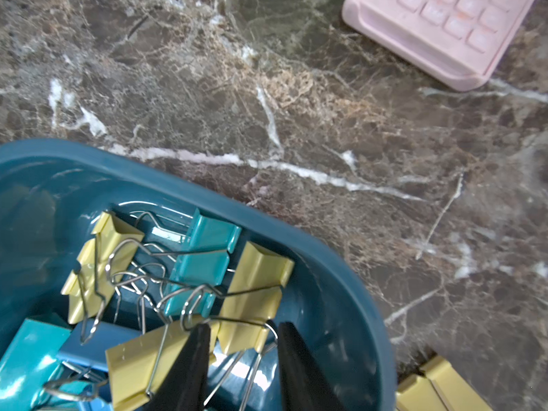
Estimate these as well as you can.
the yellow clip at (264, 269) offset left or right = Right 1.2 cm
end effector tip to the teal clip at (29, 365) distance = 11.2 cm
end effector to the yellow clip at (264, 269) axial = 2.9 cm
